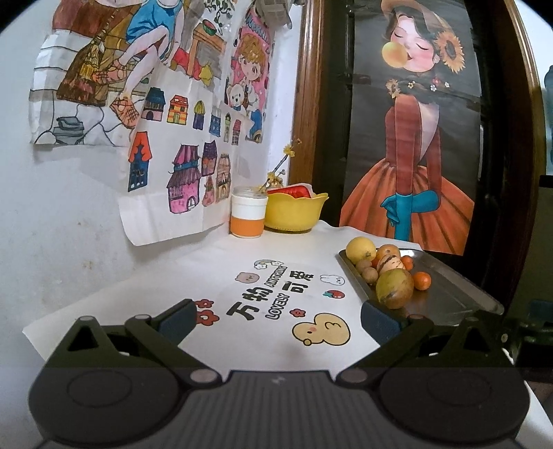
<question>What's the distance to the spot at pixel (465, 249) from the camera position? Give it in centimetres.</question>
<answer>92.1 cm</answer>
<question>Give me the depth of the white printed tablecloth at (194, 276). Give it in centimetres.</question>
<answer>35.2 cm</answer>
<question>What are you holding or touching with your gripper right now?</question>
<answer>Nothing that I can see.</answer>
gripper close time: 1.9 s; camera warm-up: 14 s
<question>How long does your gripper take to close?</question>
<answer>1.9 s</answer>
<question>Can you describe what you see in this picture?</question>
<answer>My open black gripper is over a white surface printed with cartoon animals and lettering, with a dark round tray of brownish, roundish items on the right, a yellow basket and an orange-and-white container at the back, and cartoon drawings on the walls.</answer>
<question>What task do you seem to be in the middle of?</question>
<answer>I can't tell for sure, but I may be about to pick up one of the roundish items from the dark tray.</answer>
